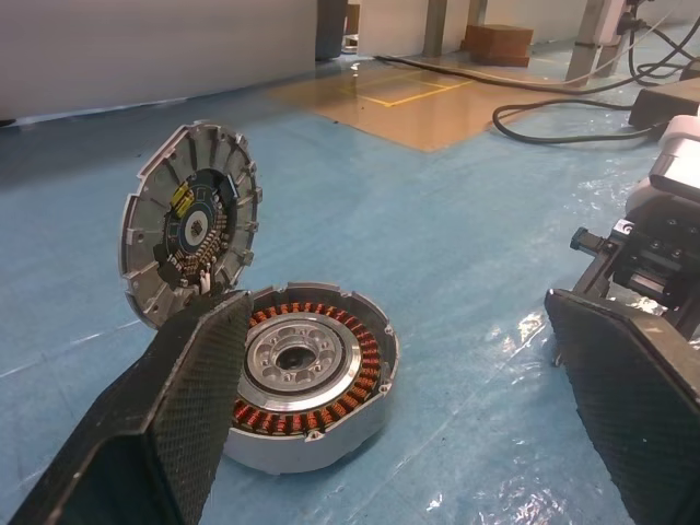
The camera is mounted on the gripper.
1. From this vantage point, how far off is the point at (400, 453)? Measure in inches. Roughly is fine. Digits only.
7
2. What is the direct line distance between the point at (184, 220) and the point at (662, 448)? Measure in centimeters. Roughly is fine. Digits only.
17
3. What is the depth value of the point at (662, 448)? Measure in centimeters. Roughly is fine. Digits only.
6
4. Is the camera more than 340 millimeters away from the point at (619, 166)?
Yes
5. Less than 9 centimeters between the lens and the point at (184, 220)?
No
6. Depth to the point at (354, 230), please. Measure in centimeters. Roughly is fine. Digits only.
34
